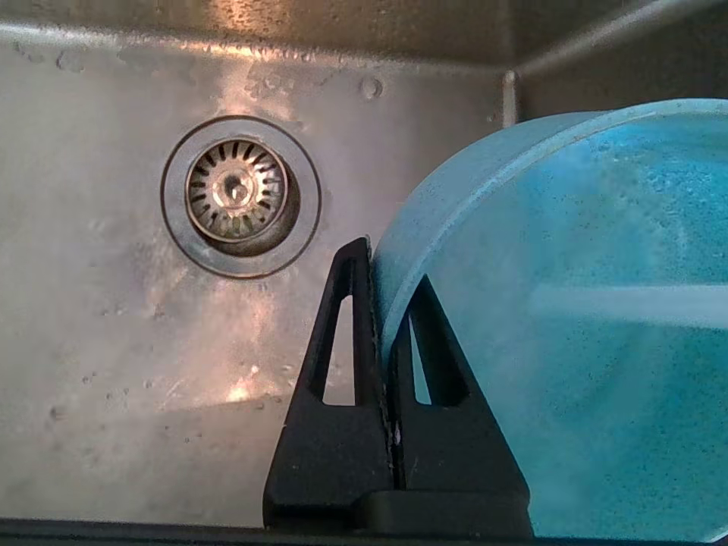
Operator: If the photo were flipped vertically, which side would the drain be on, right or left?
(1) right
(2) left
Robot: 2
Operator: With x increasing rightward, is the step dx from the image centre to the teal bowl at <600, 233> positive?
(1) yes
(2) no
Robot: 1
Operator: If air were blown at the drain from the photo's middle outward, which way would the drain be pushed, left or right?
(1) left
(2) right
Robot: 1
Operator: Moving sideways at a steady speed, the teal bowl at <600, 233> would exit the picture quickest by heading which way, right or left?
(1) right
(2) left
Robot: 1
